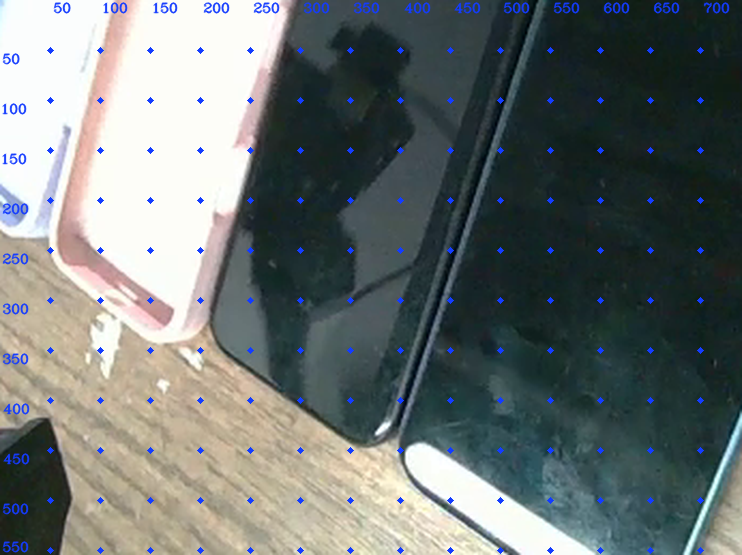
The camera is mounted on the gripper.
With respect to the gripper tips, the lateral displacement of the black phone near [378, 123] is 2.6 centimetres left.
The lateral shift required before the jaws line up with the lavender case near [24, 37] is 16.6 centimetres left.
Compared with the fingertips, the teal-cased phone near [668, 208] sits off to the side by 3.6 centimetres right.
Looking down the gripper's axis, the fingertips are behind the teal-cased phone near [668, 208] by 7.5 centimetres.
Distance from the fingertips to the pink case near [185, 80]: 19.2 centimetres.
